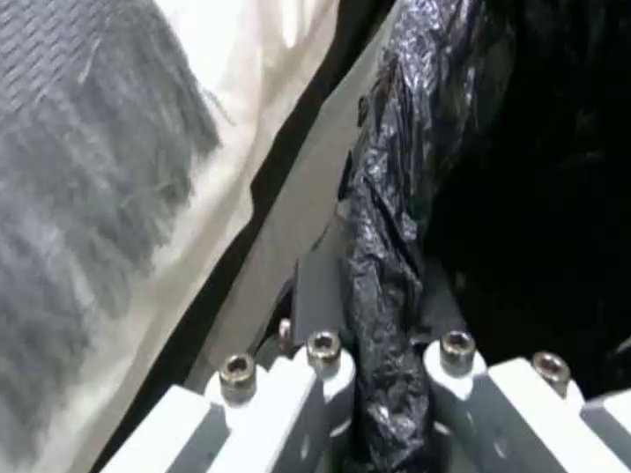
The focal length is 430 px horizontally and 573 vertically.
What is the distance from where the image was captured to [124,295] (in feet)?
0.925

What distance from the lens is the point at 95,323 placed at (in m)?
0.266

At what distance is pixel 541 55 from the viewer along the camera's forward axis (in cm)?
15.2

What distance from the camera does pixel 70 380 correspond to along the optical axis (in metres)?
0.258

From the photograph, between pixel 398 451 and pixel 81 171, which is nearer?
pixel 398 451

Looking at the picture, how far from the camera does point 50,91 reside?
23.6 centimetres

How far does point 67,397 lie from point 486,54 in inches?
10.38

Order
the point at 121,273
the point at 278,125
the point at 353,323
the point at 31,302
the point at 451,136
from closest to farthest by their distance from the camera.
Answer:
the point at 353,323 < the point at 451,136 < the point at 31,302 < the point at 121,273 < the point at 278,125

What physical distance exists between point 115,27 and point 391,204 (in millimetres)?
225

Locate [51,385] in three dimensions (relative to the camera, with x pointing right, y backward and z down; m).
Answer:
(-0.151, -0.247, 0.064)

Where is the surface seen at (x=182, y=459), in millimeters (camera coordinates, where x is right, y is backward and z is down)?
(-24, -76, 30)

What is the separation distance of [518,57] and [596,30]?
0.030 m

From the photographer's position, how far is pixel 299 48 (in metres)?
0.495

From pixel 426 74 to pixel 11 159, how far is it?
8.34 inches

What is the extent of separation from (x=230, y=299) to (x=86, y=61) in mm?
323

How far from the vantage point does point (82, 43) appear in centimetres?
25.0

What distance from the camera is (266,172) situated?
0.562 m

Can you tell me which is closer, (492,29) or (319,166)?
(492,29)

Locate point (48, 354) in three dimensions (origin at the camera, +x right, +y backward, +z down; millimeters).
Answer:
(-150, -243, 50)

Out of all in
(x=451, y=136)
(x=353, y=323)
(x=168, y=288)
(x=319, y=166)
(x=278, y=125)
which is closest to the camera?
(x=353, y=323)

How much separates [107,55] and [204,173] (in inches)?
3.67

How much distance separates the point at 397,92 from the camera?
0.404ft

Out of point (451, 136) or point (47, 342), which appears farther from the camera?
point (47, 342)
